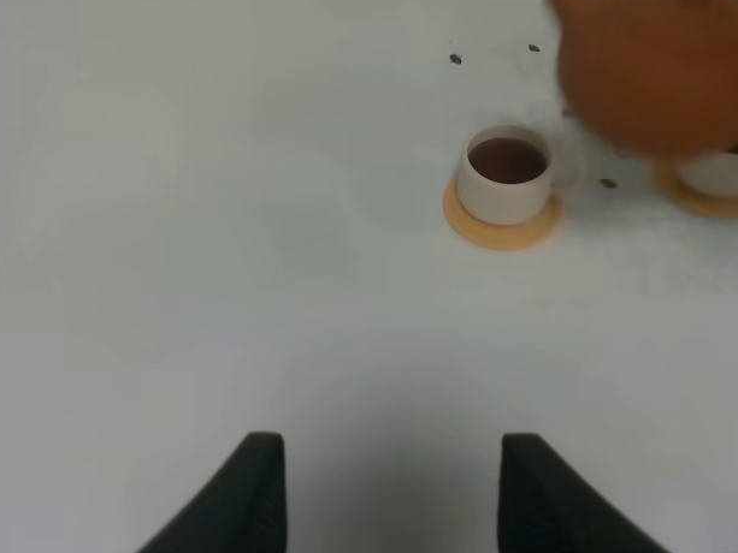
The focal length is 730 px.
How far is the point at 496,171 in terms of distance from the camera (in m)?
0.447

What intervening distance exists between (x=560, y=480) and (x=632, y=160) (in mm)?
414

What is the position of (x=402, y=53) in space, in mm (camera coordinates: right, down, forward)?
(25, -164, 539)

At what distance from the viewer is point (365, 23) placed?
559mm

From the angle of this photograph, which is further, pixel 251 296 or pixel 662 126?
pixel 251 296

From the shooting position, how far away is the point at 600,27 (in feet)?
0.943

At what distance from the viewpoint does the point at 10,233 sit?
463 millimetres

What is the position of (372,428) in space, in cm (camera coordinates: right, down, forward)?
(0.2, 8.2, 39.4)

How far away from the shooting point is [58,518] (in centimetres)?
37.2

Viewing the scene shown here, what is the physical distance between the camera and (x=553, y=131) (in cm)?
49.7

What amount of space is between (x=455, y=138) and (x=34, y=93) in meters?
0.299

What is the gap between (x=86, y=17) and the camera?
0.569 metres

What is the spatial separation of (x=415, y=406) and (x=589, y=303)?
0.120m

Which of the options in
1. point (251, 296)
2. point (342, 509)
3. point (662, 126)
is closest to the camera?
point (662, 126)

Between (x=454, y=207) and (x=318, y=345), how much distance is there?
0.406 feet

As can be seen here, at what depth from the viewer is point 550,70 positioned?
52.7cm

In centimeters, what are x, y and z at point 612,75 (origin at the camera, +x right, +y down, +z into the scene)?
(9.4, -7.8, 28.3)

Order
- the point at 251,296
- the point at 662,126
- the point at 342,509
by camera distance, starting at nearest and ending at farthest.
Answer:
the point at 662,126 < the point at 342,509 < the point at 251,296

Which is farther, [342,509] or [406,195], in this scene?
[406,195]

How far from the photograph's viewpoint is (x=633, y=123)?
286 mm

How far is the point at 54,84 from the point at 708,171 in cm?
44.1

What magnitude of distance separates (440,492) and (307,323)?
120 millimetres
